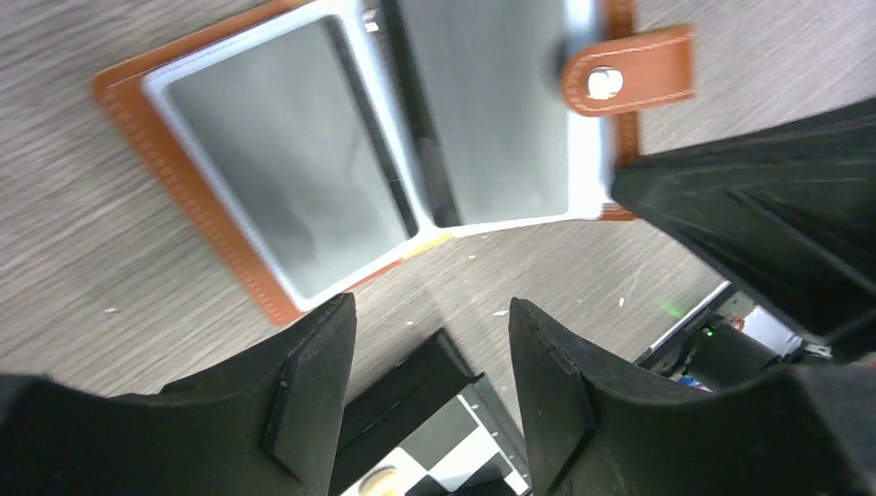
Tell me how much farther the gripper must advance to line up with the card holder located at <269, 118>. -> 4.2 centimeters
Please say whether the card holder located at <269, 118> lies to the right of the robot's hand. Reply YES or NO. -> NO
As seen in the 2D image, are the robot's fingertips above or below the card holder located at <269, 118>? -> below
